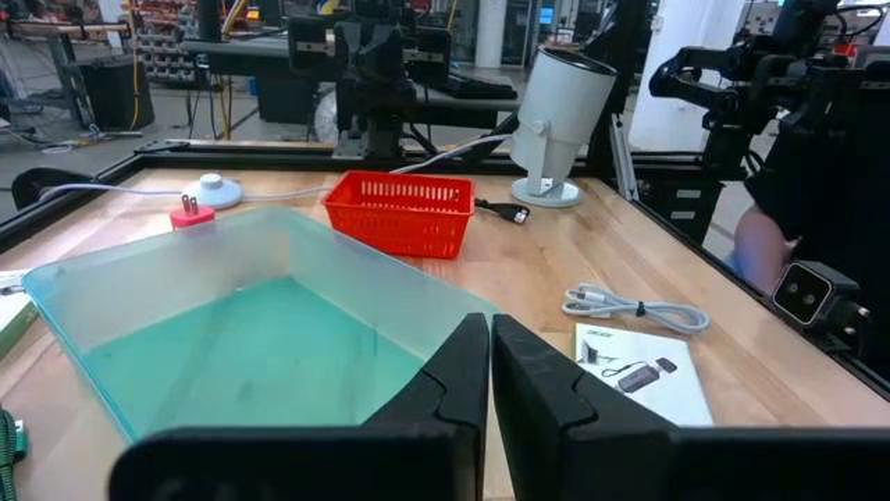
Tell me whether the jaws would still fall short of the translucent green plastic bin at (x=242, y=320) once pushed 370 mm along their axis.
a) Yes
b) No
b

how far sideways is the translucent green plastic bin from the tool tip
a) right: 177 mm
b) left: 177 mm
b

Forward distance along the approach axis, fingertips to the red basket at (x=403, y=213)?
a) 82 mm
b) 337 mm
c) 210 mm
d) 131 mm
b

From the wrist camera, does the red basket show up left or right of the gripper?
a) right
b) left
b

